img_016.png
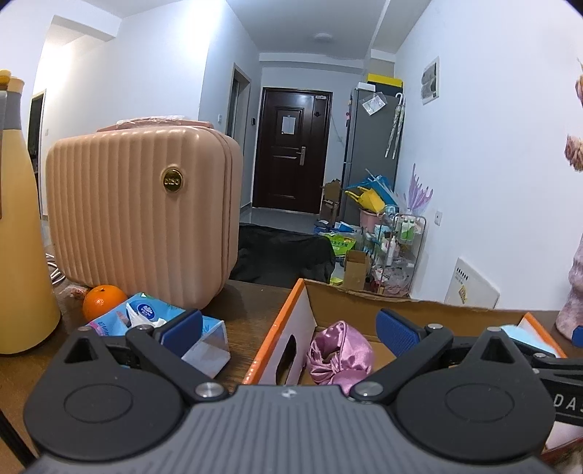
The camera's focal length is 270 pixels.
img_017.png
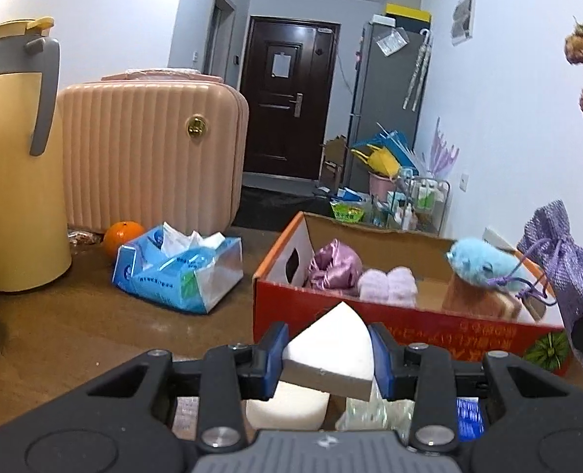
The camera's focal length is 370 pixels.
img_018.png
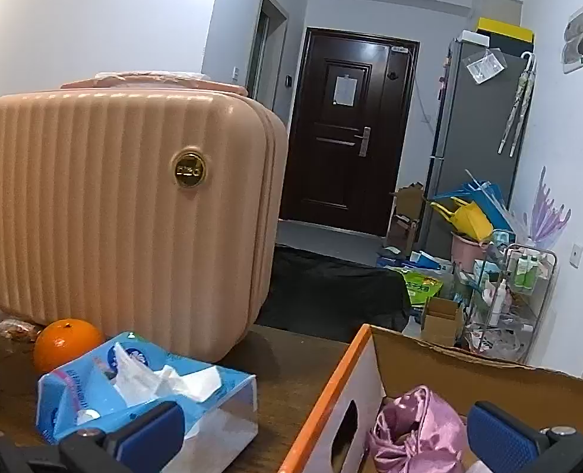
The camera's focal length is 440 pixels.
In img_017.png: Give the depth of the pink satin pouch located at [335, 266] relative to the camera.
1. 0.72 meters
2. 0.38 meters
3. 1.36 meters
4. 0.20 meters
2. 0.38 meters

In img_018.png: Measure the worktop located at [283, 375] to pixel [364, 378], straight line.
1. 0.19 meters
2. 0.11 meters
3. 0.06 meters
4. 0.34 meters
2. 0.11 meters

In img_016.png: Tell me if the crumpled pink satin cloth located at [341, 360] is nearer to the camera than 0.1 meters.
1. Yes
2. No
2. No

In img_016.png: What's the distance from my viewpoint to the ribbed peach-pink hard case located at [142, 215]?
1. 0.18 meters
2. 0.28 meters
2. 0.28 meters

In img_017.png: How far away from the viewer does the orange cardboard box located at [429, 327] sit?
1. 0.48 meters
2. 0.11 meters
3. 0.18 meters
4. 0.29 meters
4. 0.29 meters

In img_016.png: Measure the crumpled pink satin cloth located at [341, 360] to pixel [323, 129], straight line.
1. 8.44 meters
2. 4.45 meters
2. 4.45 meters

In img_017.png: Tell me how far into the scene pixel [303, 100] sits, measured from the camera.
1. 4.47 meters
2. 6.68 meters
1. 4.47 meters

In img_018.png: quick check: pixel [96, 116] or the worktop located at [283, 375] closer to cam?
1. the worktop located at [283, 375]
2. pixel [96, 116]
2. pixel [96, 116]

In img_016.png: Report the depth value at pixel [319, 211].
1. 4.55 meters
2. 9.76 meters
1. 4.55 meters

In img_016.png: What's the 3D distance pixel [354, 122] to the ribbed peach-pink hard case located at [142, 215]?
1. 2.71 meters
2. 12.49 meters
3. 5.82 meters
1. 2.71 meters

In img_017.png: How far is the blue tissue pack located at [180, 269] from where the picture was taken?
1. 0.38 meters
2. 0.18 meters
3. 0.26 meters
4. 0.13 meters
1. 0.38 meters

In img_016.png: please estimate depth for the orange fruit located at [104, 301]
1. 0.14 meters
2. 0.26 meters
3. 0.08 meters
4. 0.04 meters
2. 0.26 meters

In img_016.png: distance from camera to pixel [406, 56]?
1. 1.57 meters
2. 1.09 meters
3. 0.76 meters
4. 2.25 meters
4. 2.25 meters

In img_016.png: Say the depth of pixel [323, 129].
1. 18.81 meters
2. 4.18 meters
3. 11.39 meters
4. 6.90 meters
2. 4.18 meters

